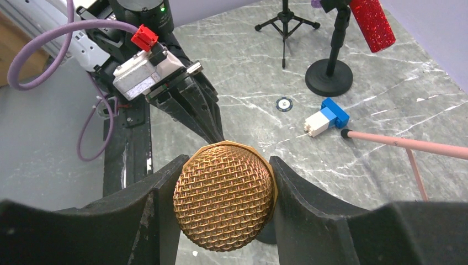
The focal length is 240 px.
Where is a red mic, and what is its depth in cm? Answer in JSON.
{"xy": [365, 14], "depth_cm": 37.9}
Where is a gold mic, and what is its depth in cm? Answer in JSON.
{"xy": [226, 190], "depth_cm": 9.9}
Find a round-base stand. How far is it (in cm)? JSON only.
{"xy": [329, 85], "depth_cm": 55.7}
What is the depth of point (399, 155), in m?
0.468
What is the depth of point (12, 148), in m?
0.651
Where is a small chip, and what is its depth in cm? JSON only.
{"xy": [283, 102], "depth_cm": 57.4}
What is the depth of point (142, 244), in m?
0.076
